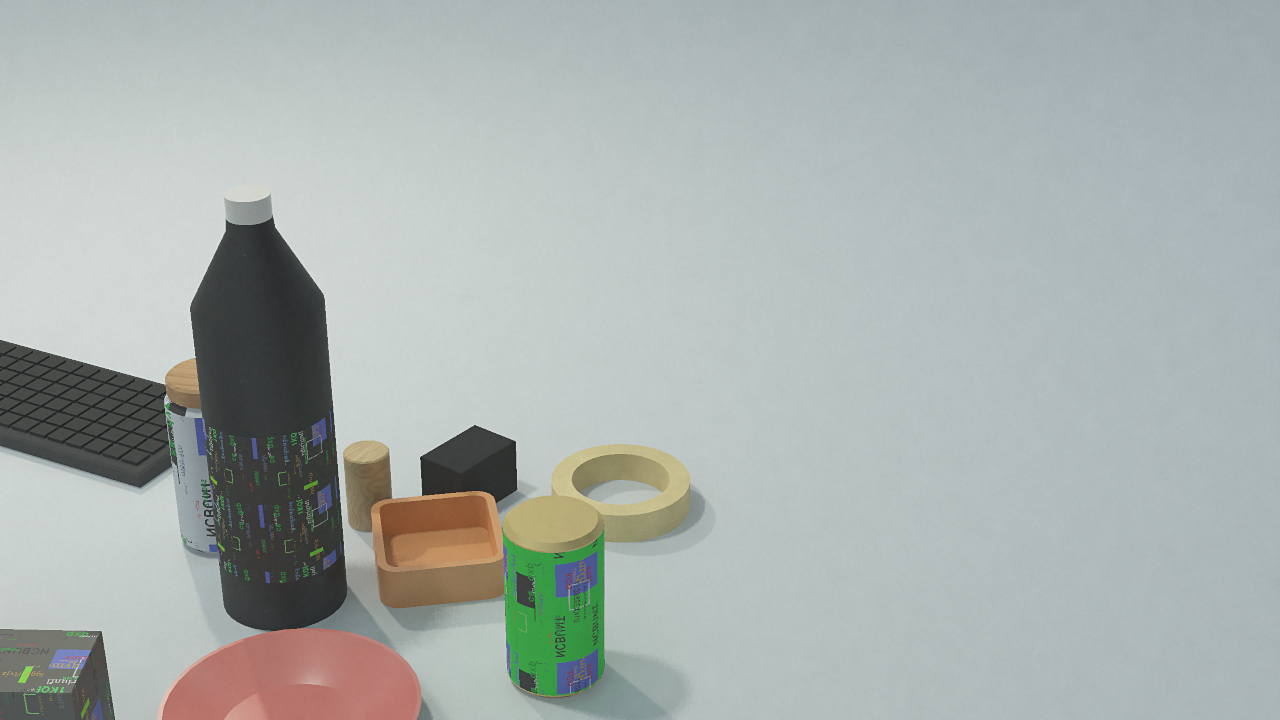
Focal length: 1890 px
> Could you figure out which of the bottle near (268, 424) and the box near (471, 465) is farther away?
The box.
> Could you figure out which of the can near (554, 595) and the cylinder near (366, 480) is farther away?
The cylinder.
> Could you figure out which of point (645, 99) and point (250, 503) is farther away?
Point (645, 99).
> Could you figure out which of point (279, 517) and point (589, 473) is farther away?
Point (589, 473).
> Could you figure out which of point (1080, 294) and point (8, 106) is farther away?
Point (8, 106).
